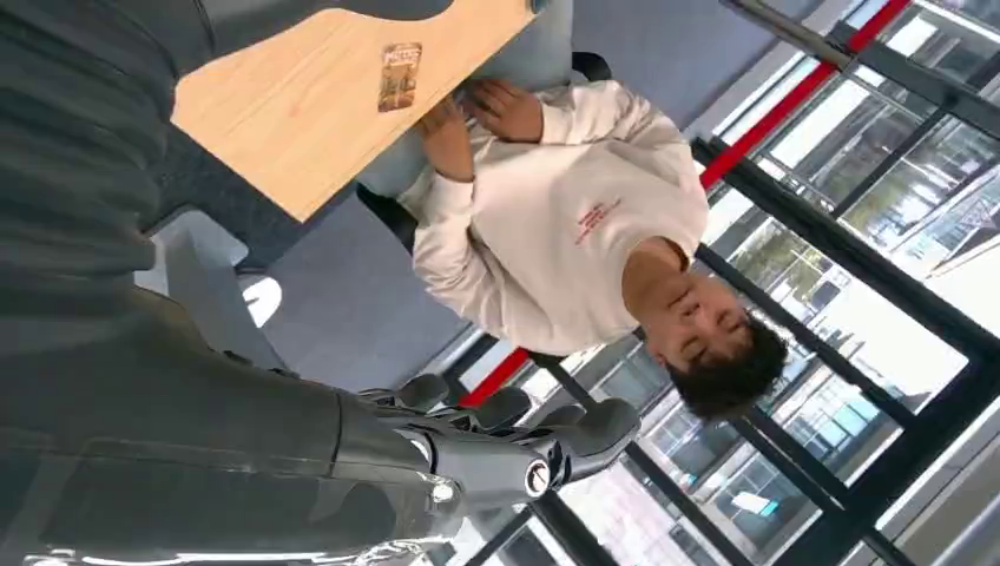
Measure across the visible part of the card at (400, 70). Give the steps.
True span ≈ 8.1 cm
Endpoints: (396, 109), (403, 43)
Apparent span = sqrt((403 - 396)^2 + (109 - 43)^2) = 66 px
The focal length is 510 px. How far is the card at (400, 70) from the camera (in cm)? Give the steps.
Depth = focal length * true span / apparent span = 510 * 8.1 / 66 = 62.6 cm
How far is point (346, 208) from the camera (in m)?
1.809
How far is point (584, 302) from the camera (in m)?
1.018
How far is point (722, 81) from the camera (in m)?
3.513
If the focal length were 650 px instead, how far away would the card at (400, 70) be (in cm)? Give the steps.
Depth = focal length * true span / apparent span = 650 * 8.1 / 66 = 79.8 cm
